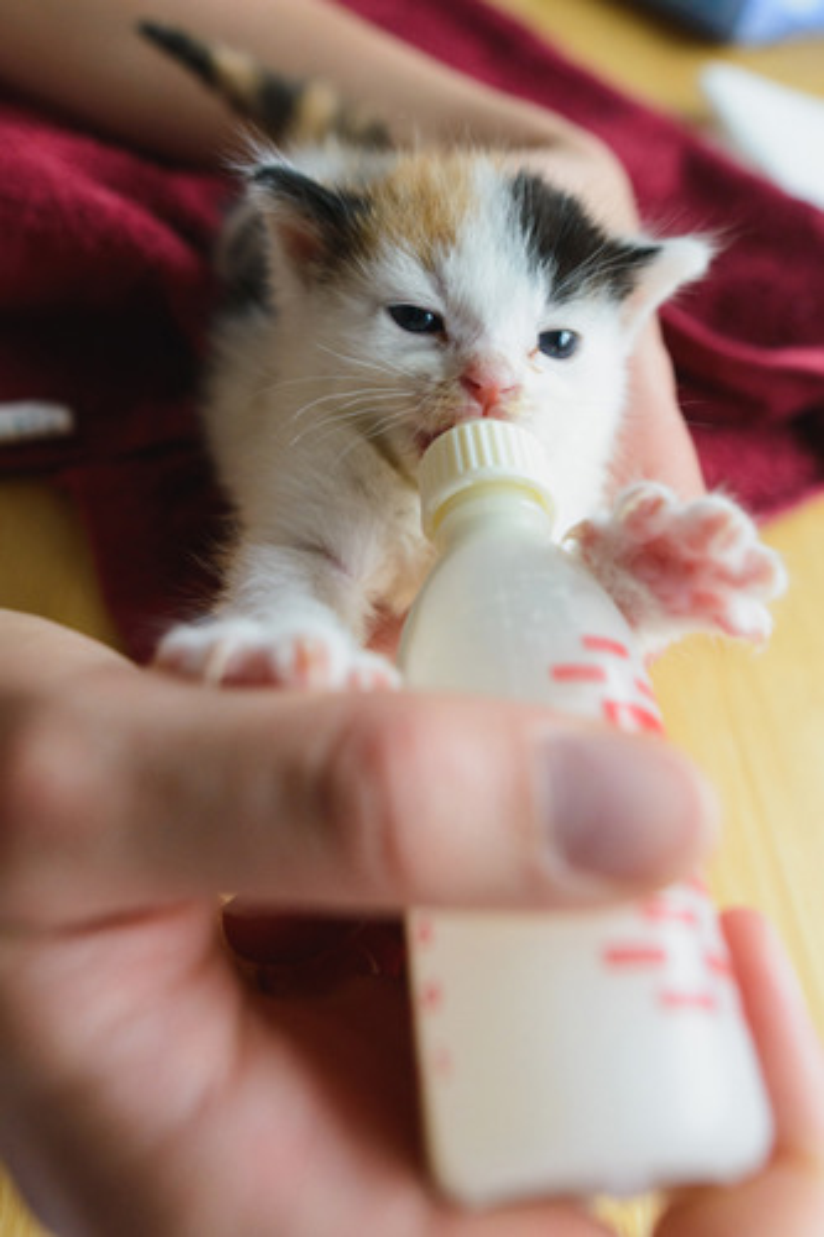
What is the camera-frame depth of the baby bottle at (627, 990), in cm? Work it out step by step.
Edges: (480, 419), (608, 1193)
Physical span parallel to the image plane ≈ 7.4 cm
Span in pixels = √((608 - 480)² + (1193 - 419)²) = 785 px
Focal length ≈ 1350 px
Distance from the camera = focal length · physical span / span in pixels = 1350 · 7.4 / 785 = 12.7 cm
